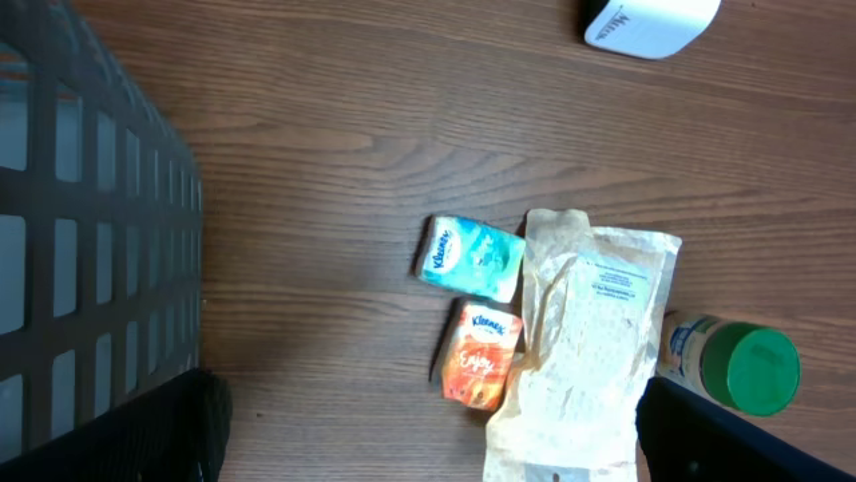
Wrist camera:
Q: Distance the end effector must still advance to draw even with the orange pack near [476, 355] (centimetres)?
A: Approximately 18.9 cm.
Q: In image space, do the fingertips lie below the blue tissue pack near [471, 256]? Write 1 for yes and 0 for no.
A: 1.
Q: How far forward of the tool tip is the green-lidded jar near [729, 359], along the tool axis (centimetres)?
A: Approximately 17.3 cm.
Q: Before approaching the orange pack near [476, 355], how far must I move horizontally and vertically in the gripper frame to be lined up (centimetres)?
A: Right by 3.5 cm, down by 15.1 cm.
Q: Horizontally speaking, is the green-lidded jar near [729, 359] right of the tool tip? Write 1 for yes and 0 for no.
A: 1
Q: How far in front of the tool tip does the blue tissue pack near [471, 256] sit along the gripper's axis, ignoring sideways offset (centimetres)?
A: Approximately 21.9 cm.
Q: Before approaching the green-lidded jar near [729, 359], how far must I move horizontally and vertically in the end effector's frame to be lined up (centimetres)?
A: Right by 21.7 cm, down by 14.1 cm.
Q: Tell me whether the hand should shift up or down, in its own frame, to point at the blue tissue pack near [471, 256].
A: Down.
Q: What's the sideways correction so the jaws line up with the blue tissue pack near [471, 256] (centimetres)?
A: Right by 3.1 cm.
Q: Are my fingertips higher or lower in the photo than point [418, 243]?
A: Lower.
